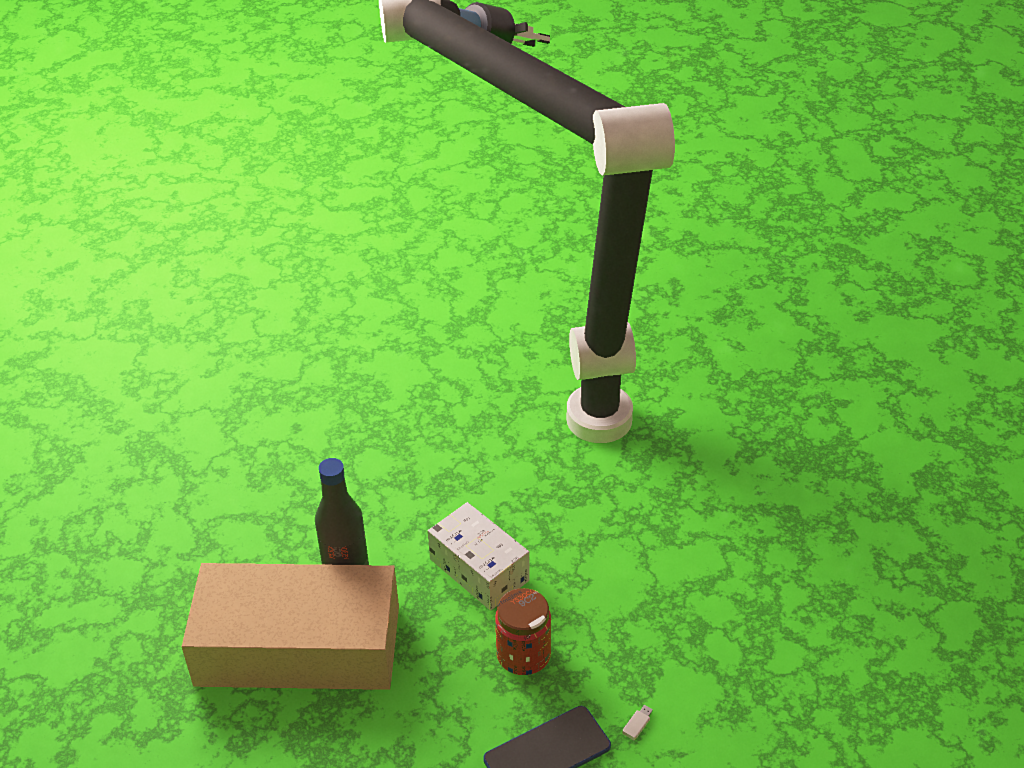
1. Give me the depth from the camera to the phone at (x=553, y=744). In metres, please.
1.69
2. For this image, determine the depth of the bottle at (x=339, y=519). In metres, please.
1.75
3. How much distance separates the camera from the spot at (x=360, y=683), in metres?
1.75
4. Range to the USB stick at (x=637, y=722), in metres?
1.71
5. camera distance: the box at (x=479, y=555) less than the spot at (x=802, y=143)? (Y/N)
Y
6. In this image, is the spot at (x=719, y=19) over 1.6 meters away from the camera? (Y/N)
Y
